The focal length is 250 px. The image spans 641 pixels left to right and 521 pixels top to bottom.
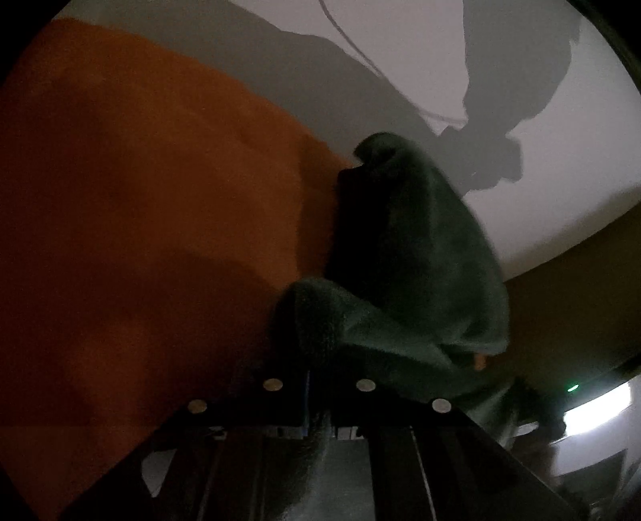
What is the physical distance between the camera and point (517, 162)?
1.504ft

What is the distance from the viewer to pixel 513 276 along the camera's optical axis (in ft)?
2.619

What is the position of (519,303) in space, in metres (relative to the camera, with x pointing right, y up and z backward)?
(0.806, -0.139, -0.734)

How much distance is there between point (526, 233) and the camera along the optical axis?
0.625 metres

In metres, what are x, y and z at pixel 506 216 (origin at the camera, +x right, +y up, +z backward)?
(0.607, 0.171, -0.609)

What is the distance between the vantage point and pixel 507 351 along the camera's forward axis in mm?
709

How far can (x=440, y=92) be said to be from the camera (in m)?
0.393

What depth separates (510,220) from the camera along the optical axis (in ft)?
2.020

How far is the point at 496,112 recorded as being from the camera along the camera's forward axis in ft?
1.267

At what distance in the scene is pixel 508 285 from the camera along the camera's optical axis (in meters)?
0.807

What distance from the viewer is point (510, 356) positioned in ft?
2.266
